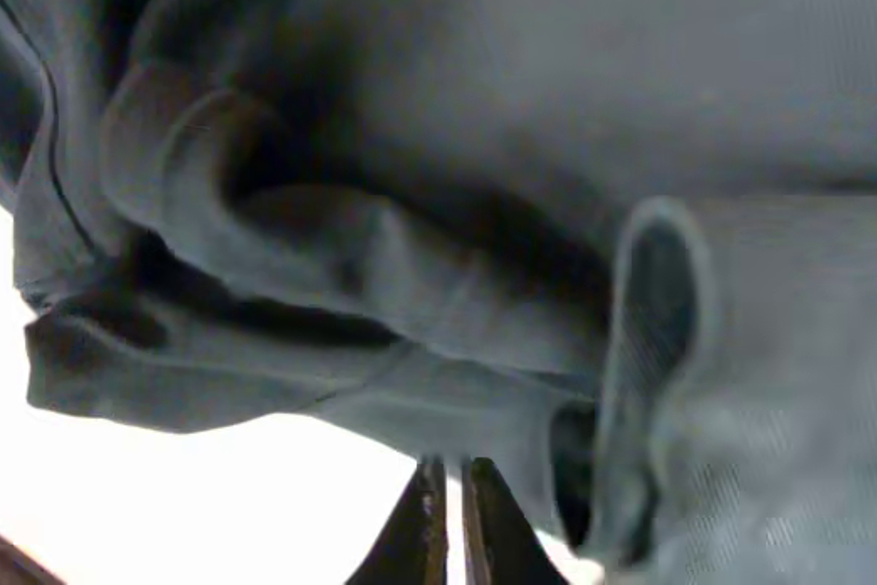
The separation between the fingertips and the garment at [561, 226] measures 0.060 meters.
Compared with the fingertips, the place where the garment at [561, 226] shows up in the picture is higher.
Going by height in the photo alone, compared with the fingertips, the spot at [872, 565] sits lower.
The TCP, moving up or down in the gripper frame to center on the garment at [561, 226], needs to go 0.031 meters up.
